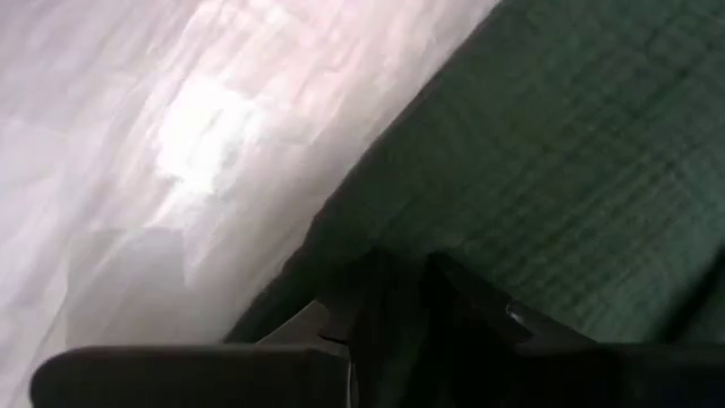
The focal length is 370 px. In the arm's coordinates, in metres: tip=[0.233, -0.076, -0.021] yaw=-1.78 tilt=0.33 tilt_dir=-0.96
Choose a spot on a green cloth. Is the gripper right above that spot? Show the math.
Green cloth: pixel (542, 173)
Spot straight below the gripper: (399, 271)
Error right in the picture ≈ 0.034 m
Error up in the picture ≈ 0.029 m
Picture right, in the arm's axes = (cos(yaw), sin(yaw)) = (cos(-1.78), sin(-1.78)) = (-0.208, -0.978)
Picture up, in the arm's axes = (-sin(yaw), cos(yaw)) = (0.978, -0.208)
Move = error right × picture right + error up × picture up = 0.034 × (-0.208, -0.978) + 0.029 × (0.978, -0.208) = (0.021, -0.039) m
New position = tip + move = (0.233, -0.076) + (0.021, -0.039) = (0.254, -0.115) m
Distance to move = √(0.021² + (-0.039)²) = 0.044 m
Lined up (within 0.02 m)? 0.044 ≥ 0.02, so no
